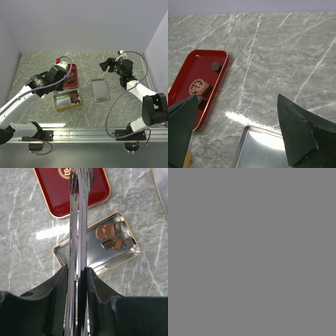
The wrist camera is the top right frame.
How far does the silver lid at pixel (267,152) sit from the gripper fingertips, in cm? 20.3 centimetres.
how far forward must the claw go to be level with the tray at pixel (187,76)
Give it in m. 0.249 metres along the approach axis.
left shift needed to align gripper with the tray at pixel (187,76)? Yes
